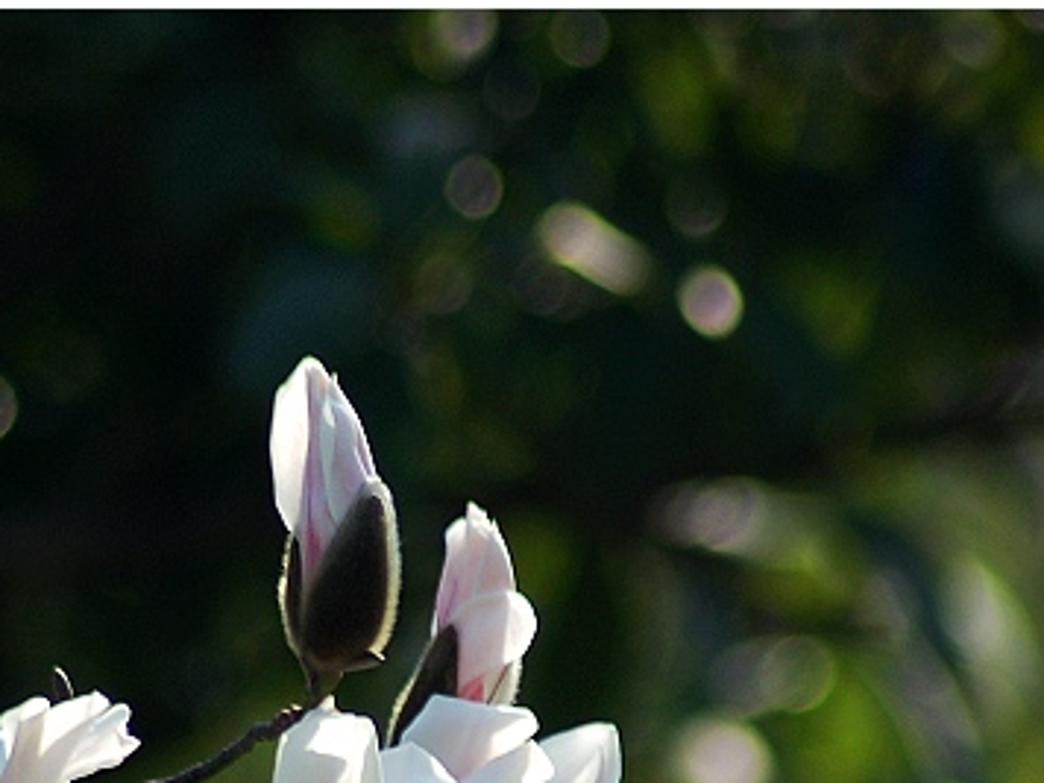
In this picture, how far from the camera is the flower bud near (332, 532)?
79.7 centimetres.
From this vantage point, how far off is the point at (456, 728)?
78.2 centimetres.
How far into the scene is the point at (341, 467), counting from the camera?
79.9 centimetres.
Estimate the distance from the camera to the point at (318, 749).
76.0 centimetres.
If you measured straight from the point at (456, 728) to the flower bud near (332, 532) with a ruler, what would you get?
5.3 centimetres.
how far away is the point at (318, 749) from the point at (341, 467)
7.3 centimetres.
